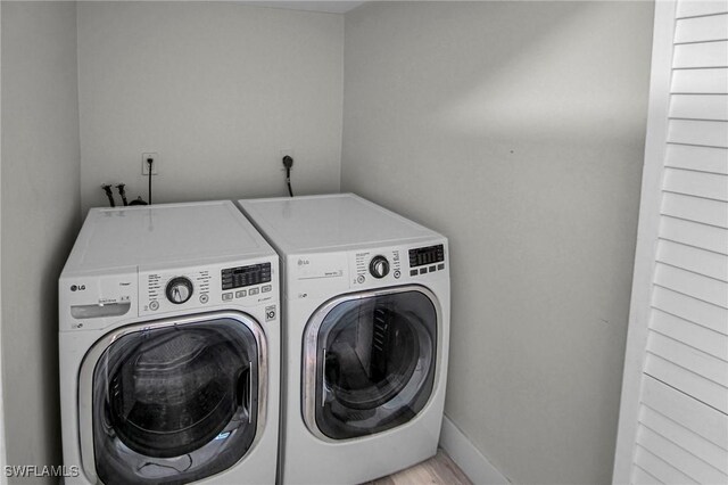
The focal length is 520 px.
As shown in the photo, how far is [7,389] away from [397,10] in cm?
197

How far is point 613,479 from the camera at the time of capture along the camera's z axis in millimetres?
1312

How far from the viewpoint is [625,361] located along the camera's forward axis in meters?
1.27

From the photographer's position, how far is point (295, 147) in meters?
2.76

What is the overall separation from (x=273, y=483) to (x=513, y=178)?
131 cm

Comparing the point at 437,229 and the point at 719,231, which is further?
the point at 437,229

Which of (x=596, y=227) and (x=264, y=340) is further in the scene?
(x=264, y=340)

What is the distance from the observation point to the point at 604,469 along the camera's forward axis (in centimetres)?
143

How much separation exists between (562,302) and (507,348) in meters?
0.31

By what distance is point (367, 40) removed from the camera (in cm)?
253

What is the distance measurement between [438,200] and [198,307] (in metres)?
1.00

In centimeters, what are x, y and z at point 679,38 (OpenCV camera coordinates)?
(64, -42, 107)

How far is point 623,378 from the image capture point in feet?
4.17

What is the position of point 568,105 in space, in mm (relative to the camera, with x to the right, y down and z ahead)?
(568, -381, 1457)

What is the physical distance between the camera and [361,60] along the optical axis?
261 cm

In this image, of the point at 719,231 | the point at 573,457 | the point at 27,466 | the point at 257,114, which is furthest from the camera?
the point at 257,114

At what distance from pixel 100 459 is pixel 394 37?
6.41 ft

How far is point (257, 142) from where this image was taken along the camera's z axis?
2.66 m

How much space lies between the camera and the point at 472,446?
1970 mm

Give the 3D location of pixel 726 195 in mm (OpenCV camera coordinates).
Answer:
(704, -92, 1019)

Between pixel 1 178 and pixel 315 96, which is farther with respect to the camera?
pixel 315 96

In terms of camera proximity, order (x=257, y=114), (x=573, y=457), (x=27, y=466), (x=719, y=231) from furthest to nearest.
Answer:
(x=257, y=114) → (x=573, y=457) → (x=27, y=466) → (x=719, y=231)

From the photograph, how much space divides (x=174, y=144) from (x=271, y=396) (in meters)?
1.38
